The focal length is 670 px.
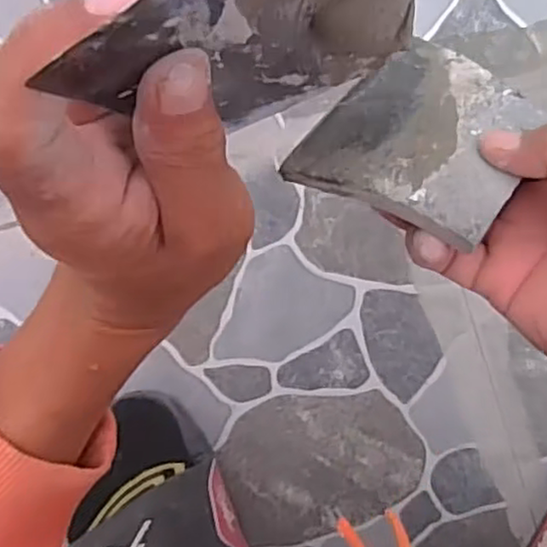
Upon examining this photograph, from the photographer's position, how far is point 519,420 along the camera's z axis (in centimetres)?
54.1

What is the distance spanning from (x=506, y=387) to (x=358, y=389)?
120 millimetres

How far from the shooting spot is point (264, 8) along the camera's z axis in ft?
0.551

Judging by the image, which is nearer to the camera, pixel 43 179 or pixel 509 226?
pixel 43 179

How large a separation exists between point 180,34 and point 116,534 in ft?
1.403

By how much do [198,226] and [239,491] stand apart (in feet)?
1.310

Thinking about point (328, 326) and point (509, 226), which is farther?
point (328, 326)

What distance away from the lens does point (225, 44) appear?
178 millimetres

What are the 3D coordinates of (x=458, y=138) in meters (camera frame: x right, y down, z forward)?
(0.074, -0.054, 0.257)

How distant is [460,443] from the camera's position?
549 mm

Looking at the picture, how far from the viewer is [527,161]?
238mm

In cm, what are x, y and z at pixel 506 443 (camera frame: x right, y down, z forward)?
(19.1, 13.7, 54.4)

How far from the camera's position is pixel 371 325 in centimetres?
54.0

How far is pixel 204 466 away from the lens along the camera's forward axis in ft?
1.769

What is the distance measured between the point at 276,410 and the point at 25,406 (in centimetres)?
30.1

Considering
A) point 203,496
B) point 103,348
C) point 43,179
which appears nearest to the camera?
point 43,179

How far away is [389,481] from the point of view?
55.5 centimetres

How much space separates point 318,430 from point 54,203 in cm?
41.2

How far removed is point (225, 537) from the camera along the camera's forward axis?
0.535 metres

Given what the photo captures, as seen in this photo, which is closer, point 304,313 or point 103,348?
point 103,348

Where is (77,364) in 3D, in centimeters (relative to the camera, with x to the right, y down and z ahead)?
(-6.8, 3.1, 26.8)

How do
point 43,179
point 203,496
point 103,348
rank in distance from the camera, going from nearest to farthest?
point 43,179 < point 103,348 < point 203,496

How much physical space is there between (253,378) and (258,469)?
0.070m
